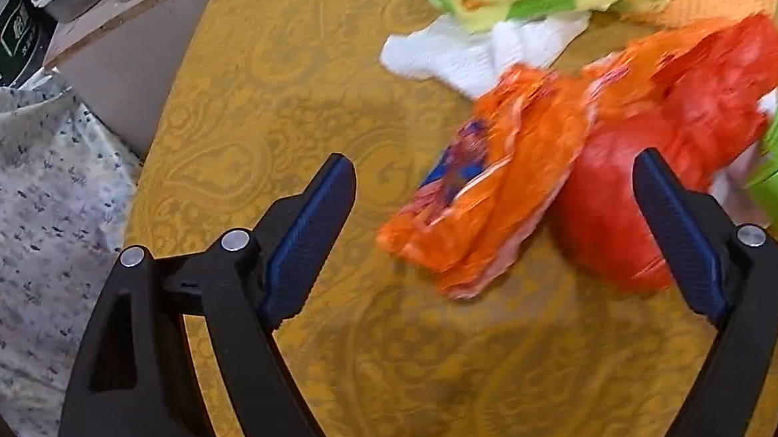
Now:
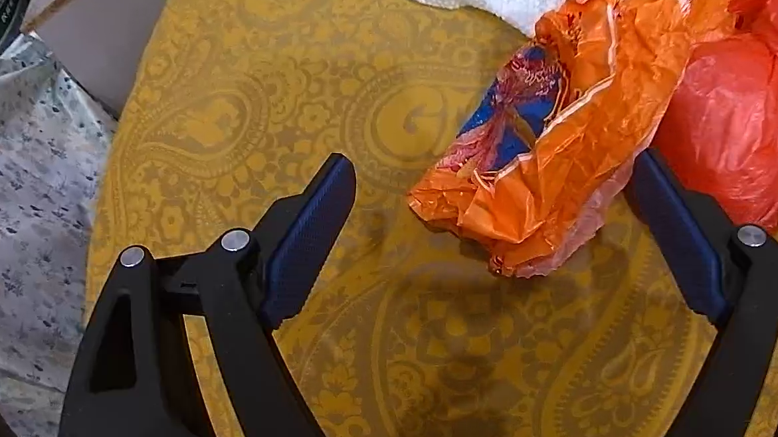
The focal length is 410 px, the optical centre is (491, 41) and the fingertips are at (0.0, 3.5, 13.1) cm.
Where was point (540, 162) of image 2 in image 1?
[457, 215]
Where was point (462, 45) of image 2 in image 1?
[428, 112]
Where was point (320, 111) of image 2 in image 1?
[314, 163]
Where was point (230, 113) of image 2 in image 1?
[240, 161]
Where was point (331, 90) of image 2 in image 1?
[322, 146]
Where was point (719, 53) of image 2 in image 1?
[622, 130]
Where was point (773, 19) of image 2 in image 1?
[679, 97]
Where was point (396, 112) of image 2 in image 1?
[373, 166]
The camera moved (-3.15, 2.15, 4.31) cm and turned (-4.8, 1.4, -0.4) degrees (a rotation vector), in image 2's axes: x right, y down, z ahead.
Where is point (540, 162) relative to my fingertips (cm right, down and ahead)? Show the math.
Match in image 1: (457, 215)
Lens distortion: small
Without the rotation = (457, 215) rotated by (4.8, -1.4, 0.4) degrees = (447, 176)
Disparity in x = 447 − 540 = -93 px
Pixels from centre = 447 − 491 = -44 px
Depth = (focal length × move right − pixels from centre × move ahead) ÷ disparity = (410 × (-3.15) − (-44) × 4.31) ÷ (-93) = (-1291.5 − (-189.64)) ÷ (-93) = -1101.86 ÷ (-93) = 11.8 cm
Right of the camera = (x − centre x) × depth ÷ focal length = (540 − 491) × 11.8 ÷ 410 = 1.4 cm
Down from the camera = (y − centre y) × depth ÷ focal length = (162 − 41) × 11.8 ÷ 410 = 3.5 cm
From the fingertips = (right, down, depth) − fingertips = (1.4, 3.5, 11.8) − (0.0, 3.5, 13.1) = (1.4, 0.0, -1.3) cm
Would closing now pinch that exact spot? yes
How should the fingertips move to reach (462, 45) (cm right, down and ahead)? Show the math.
Match in image 1: (428, 112)
Lens distortion: small
Without the rotation = (428, 112) rotated by (4.8, -1.4, 0.4) degrees = (418, 77)
Disparity in x = 418 − 462 = -44 px
Pixels from centre = 418 − 491 = -73 px
Depth = (focal length × move right − pixels from centre × move ahead) ÷ disparity = (410 × (-3.15) − (-73) × 4.31) ÷ (-44) = (-1291.5 − (-314.63)) ÷ (-44) = -976.87 ÷ (-44) = 22.2 cm
Right of the camera = (x − centre x) × depth ÷ focal length = (462 − 491) × 22.2 ÷ 410 = -1.6 cm
Down from the camera = (y − centre y) × depth ÷ focal length = (45 − 41) × 22.2 ÷ 410 = 0.2 cm
From the fingertips = (right, down, depth) − fingertips = (-1.6, 0.2, 22.2) − (0.0, 3.5, 13.1) = (-1.6, -3.3, 9.1) cm
Would closing now pinch that exact spot? no
